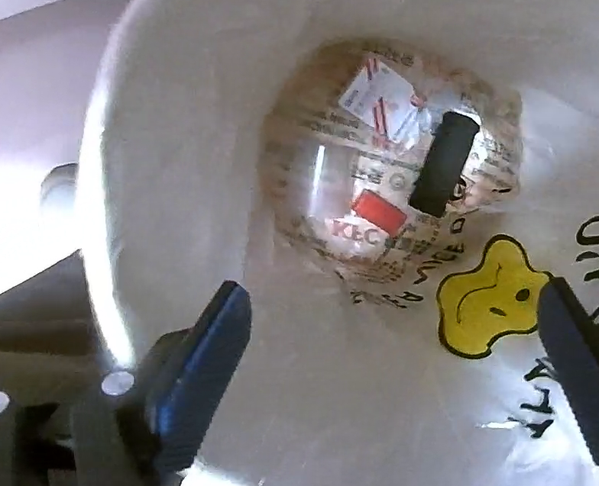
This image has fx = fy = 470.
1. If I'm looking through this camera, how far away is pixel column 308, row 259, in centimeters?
33.1 centimeters
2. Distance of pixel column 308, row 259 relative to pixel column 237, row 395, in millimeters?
184 millimeters
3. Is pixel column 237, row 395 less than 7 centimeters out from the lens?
nope
